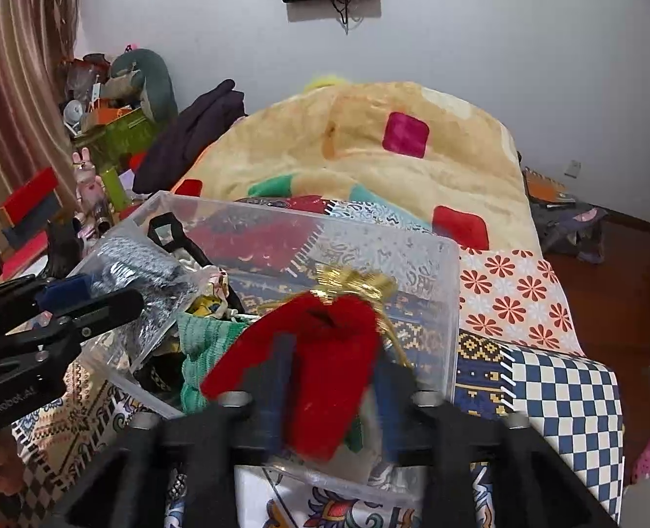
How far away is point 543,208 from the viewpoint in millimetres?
979

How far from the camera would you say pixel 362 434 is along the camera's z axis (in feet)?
0.399

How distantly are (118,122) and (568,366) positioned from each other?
5.856 feet

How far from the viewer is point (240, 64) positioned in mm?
1240

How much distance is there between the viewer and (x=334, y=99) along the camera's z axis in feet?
1.874

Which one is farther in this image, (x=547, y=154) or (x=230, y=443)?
(x=547, y=154)

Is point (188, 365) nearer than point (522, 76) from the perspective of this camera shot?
Yes

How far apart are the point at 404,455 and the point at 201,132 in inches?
32.52

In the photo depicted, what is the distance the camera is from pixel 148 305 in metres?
0.151

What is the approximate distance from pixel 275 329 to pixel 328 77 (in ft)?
4.628

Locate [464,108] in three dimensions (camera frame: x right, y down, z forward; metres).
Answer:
(0.308, -0.346, 0.554)

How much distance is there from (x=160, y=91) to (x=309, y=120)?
1.292m

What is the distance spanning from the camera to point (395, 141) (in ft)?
1.759

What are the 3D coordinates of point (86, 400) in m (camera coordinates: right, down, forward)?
(-0.195, 0.110, 0.171)

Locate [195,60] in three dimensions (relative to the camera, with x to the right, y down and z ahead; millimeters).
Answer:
(-696, -1098, 1248)

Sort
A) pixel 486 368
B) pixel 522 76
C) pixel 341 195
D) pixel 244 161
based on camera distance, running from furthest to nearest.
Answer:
pixel 522 76 → pixel 244 161 → pixel 341 195 → pixel 486 368

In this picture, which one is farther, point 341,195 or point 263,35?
point 263,35

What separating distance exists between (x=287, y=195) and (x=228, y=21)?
4.310 feet

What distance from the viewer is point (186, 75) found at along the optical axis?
131.7 centimetres

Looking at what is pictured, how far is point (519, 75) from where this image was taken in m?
0.933

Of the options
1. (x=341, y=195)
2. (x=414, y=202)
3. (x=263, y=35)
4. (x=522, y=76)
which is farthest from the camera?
(x=263, y=35)

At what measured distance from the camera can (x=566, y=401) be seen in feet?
0.524

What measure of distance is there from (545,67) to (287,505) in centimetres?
159.0
